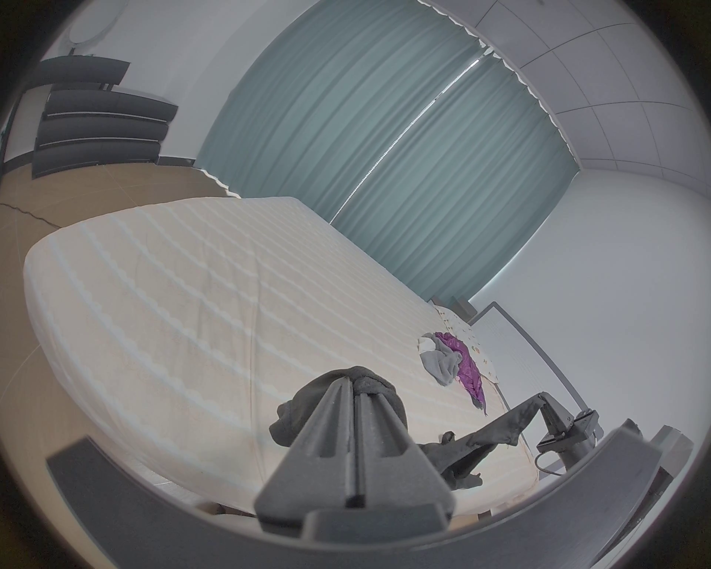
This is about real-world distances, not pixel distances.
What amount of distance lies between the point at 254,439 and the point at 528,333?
1789mm

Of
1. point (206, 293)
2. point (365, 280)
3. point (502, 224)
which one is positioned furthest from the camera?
point (502, 224)

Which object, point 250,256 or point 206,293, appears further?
point 250,256

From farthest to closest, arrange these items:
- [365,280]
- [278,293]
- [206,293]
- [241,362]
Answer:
[365,280], [278,293], [206,293], [241,362]

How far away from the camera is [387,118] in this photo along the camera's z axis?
128.6 centimetres

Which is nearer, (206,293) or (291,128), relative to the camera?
(206,293)

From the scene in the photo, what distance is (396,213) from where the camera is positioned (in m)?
1.636

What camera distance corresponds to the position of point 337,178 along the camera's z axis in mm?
1534

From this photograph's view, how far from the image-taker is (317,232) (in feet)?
3.410

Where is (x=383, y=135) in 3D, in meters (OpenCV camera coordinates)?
(0.239, -1.247, 1.355)

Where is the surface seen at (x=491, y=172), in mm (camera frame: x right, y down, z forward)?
(1273, -1040, 1395)

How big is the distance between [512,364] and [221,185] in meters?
3.040

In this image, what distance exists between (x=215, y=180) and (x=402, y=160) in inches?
72.84

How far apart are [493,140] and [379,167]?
1.132m

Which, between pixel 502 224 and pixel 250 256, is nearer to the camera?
pixel 250 256

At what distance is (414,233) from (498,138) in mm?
1268

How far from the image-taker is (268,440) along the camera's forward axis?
20.7cm

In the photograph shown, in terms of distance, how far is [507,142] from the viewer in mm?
1242

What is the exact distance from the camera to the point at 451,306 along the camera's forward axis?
2019 mm

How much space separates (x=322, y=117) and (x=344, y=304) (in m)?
1.650

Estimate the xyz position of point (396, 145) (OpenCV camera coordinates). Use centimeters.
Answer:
(35.3, -117.1, 138.2)

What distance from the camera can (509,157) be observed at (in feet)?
4.274

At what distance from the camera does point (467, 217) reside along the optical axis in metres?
1.603
